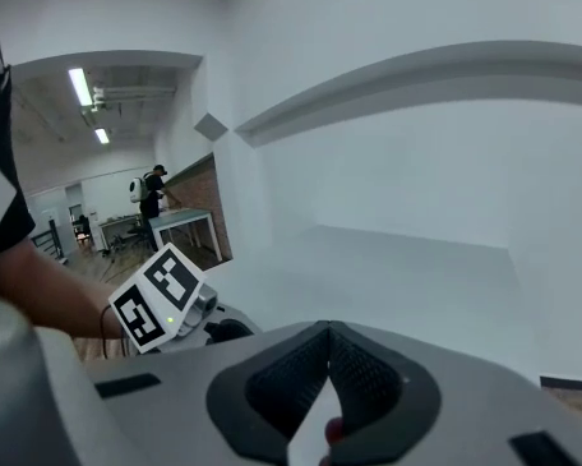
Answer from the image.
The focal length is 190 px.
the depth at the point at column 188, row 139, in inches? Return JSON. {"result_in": 96}
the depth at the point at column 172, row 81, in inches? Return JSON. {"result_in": 100}
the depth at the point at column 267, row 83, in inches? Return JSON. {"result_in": 39}
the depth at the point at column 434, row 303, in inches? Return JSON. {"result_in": 15}
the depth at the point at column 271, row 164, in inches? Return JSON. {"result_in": 55}
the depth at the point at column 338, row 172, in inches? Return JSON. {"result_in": 39}
